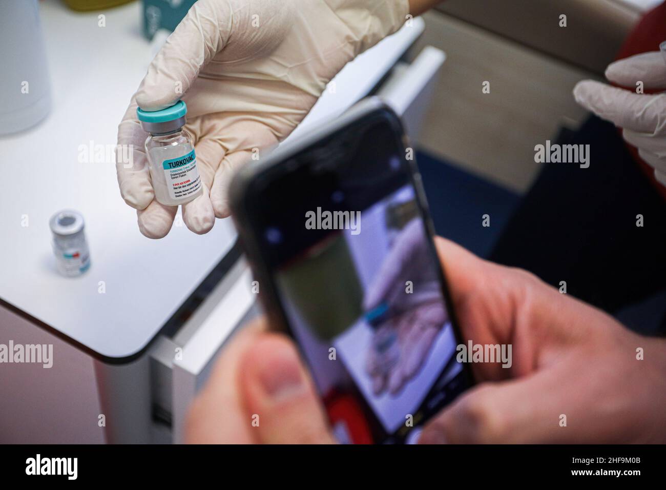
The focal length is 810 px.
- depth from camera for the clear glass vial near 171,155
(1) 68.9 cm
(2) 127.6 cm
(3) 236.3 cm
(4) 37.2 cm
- (4)
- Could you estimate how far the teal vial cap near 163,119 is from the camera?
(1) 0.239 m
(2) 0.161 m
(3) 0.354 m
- (3)
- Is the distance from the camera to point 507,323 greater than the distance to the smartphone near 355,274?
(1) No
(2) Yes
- (2)
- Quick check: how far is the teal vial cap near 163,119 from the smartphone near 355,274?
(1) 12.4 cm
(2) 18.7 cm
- (1)
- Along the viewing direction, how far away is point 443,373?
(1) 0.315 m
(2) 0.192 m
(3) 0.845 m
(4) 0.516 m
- (1)
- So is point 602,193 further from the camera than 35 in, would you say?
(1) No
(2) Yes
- (1)
